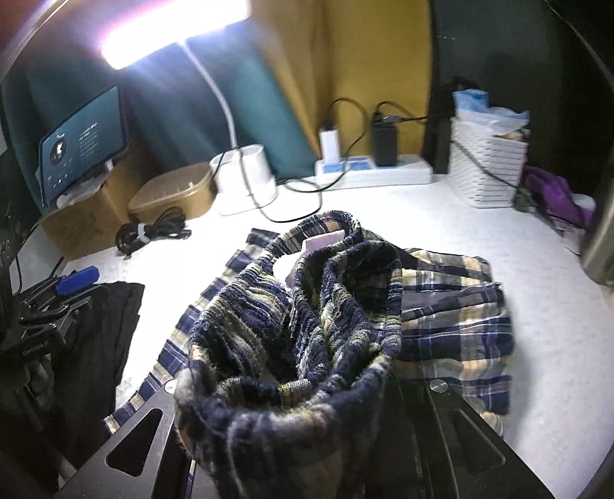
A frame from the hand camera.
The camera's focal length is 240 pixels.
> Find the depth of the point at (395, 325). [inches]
I'd estimate 3.2 inches.
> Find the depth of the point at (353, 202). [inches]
I'd estimate 12.9 inches.
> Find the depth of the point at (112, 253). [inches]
I'd estimate 13.3 inches.
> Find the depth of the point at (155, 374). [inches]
I'd estimate 7.1 inches.
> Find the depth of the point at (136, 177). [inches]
I'd estimate 14.1 inches.
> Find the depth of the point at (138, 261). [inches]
I'd estimate 12.3 inches.
